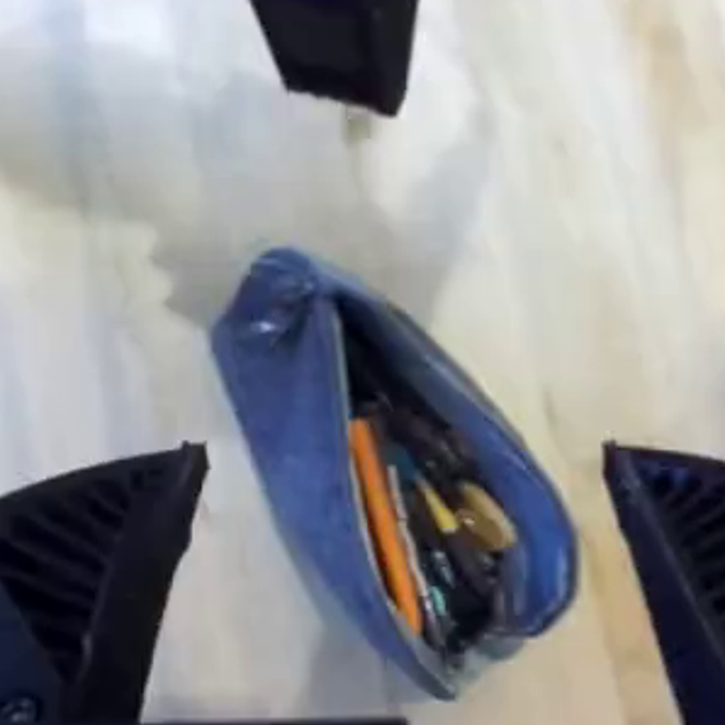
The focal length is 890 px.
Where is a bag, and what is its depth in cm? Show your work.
Pixel: (317, 426)
Edges: (234, 293), (524, 640)
Span in the image = sqrt((524 - 234)^2 + (640 - 293)^2) = 452 px
True span: about 22.8 cm
Distance from the camera = focal length * true span / span in the image = 890 * 22.8 / 452 = 44.9 cm
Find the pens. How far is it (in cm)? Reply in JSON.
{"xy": [424, 536], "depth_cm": 45.7}
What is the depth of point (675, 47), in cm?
63.6
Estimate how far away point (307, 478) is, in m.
0.42
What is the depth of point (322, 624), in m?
0.46
